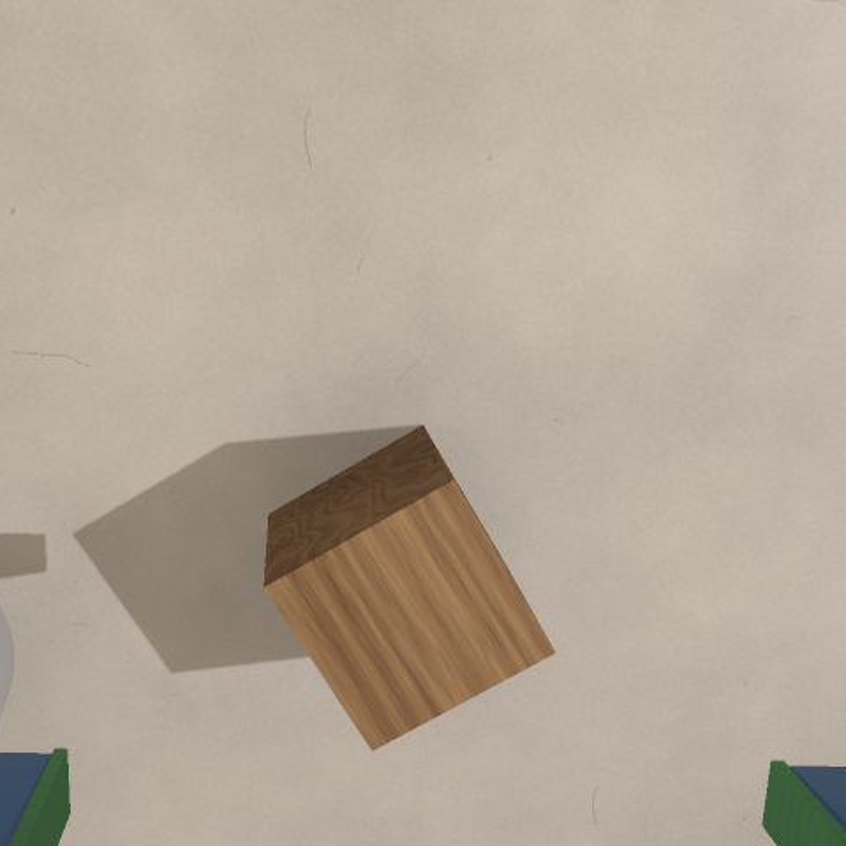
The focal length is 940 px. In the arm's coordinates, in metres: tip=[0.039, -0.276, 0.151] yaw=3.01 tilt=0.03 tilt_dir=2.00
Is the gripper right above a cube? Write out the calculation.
Cube: at (399, 591)
Where the gripper would land: (371, 566)
Error right in the picture ≈ 0.006 m
Error up in the picture ≈ -0.005 m
Picture right, in the arm's axes = (cos(yaw), sin(yaw)) = (cos(3.01), sin(3.01)) = (-0.991, 0.131)
Picture up, in the arm's axes = (-sin(yaw), cos(yaw)) = (-0.131, -0.991)
Move = error right * picture right + error up * picture up = 0.006 * (-0.991, 0.131) + (-0.005) * (-0.131, -0.991) = (-0.005, 0.006) m
New position = tip + move = (0.039, -0.276) + (-0.005, 0.006) = (0.034, -0.270) m
Length of the move = sqrt((-0.005)^2 + 0.006^2) = 0.008 m
Lined up (within 0.02 m)? 0.008 < 0.02, so yes
